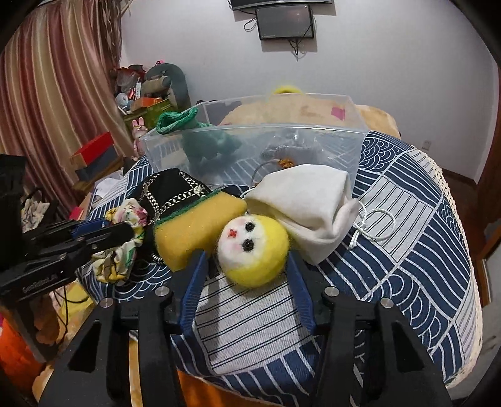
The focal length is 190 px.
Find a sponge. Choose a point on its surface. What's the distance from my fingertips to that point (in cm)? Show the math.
Where the fingertips would meet: pixel (246, 261), depth ~ 12.9 cm
Sponge: pixel (194, 225), depth ~ 12.4 cm
Ahead = object depth - fingertip depth = 12.4 - 12.9 = -0.5 cm
Right of the fingertips ~ -3.4 cm
Down from the fingertips ~ -2.5 cm
Distance = sqrt(ahead**2 + right**2 + down**2) = sqrt((-0.5)**2 + (-3.4)**2 + (-2.5)**2) = 4.2 cm
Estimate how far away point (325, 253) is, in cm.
10.9
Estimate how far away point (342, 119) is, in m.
0.250
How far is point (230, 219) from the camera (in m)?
0.128
